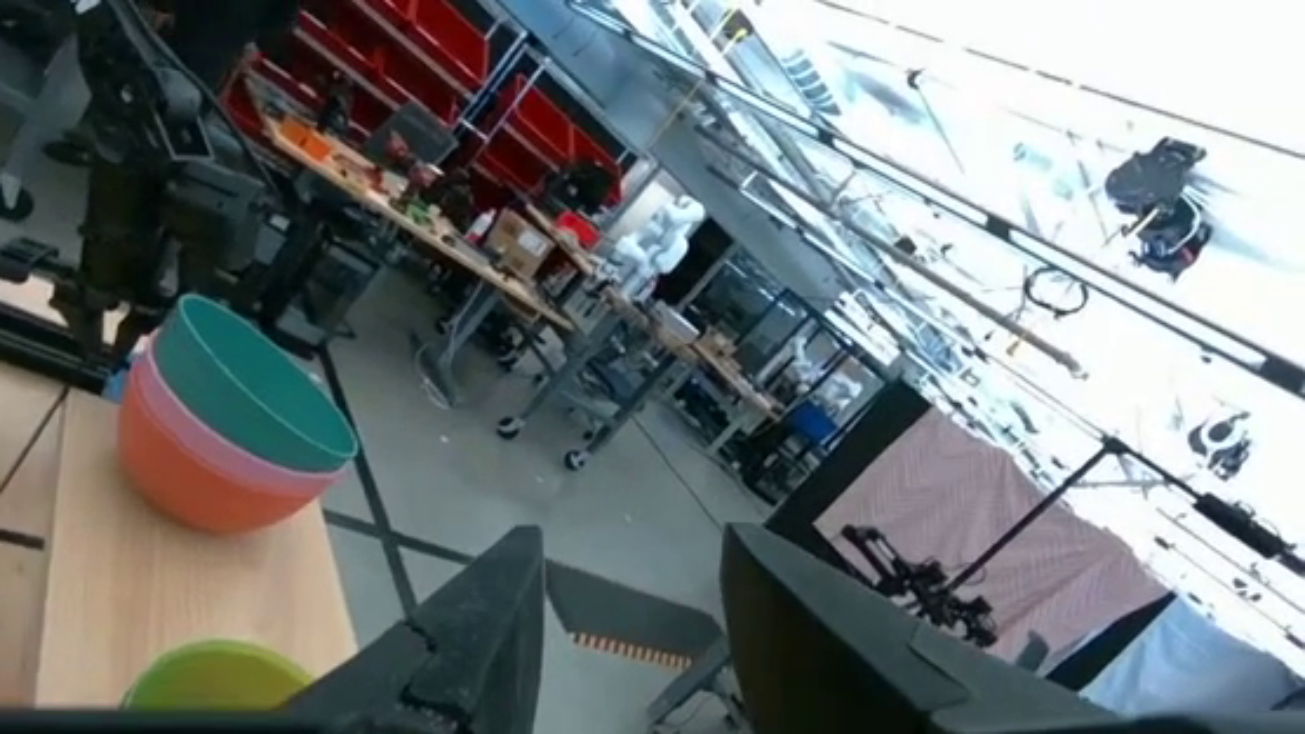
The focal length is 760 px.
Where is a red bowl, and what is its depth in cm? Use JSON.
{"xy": [189, 490], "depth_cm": 45.1}
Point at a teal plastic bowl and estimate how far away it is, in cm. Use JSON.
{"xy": [231, 396], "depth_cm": 43.0}
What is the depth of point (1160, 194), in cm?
349.4
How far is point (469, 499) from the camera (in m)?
3.183
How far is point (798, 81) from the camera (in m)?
4.928
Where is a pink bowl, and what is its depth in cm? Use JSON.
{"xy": [257, 474], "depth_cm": 44.8}
